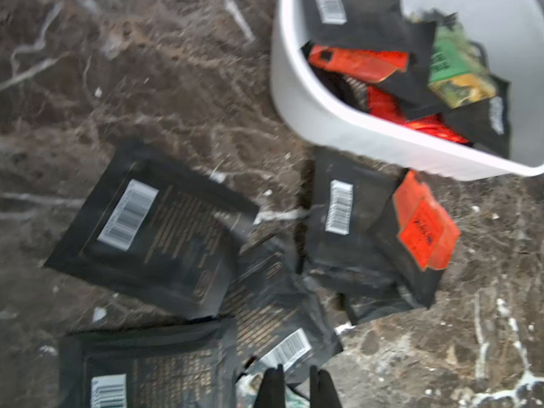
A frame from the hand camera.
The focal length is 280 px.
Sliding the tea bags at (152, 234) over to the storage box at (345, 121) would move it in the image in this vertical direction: up.
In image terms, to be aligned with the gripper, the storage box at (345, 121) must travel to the left.
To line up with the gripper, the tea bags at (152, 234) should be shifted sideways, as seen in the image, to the right.
